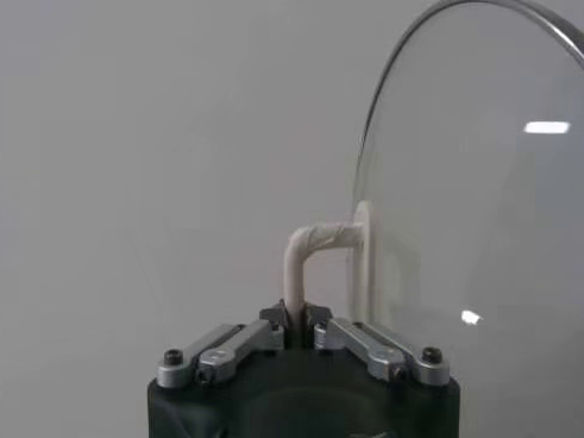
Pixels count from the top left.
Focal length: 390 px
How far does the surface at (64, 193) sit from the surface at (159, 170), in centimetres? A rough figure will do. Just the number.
16

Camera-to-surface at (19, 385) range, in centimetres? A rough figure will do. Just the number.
65

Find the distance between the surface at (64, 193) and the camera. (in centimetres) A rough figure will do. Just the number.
58

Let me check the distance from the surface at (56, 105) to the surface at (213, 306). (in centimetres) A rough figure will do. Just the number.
38

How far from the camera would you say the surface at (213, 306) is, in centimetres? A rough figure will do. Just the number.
59

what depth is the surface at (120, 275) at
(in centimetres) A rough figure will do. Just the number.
60

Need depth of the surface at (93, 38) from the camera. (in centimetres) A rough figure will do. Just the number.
53

